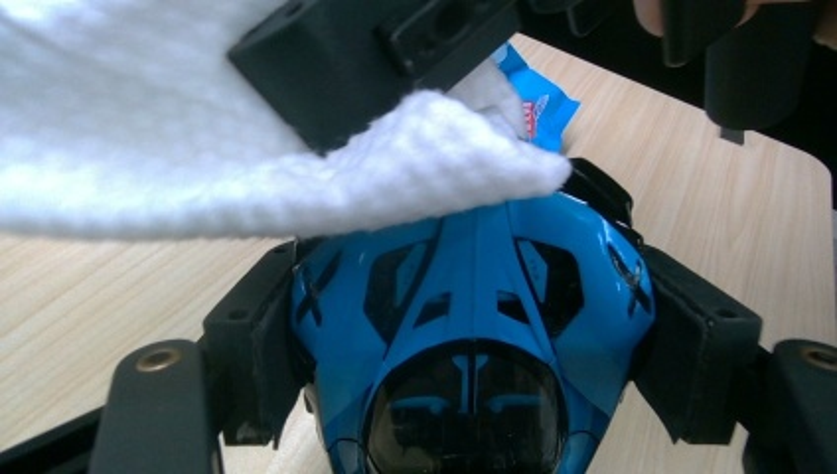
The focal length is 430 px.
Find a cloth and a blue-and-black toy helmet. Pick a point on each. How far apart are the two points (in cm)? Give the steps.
Cloth: at (149, 151), depth ≈ 6.2 cm
Blue-and-black toy helmet: at (472, 315), depth ≈ 7.0 cm
Difference in the image plane ≈ 5.4 cm
Depth difference = 7.0 - 6.2 = 0.8 cm
Total distance = sqrt(difference in the image plane^2 + depth difference^2) = sqrt(5.4^2 + 0.8^2) = 5.5 cm
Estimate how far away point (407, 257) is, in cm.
7.0
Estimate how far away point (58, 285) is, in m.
0.221
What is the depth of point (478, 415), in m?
0.073
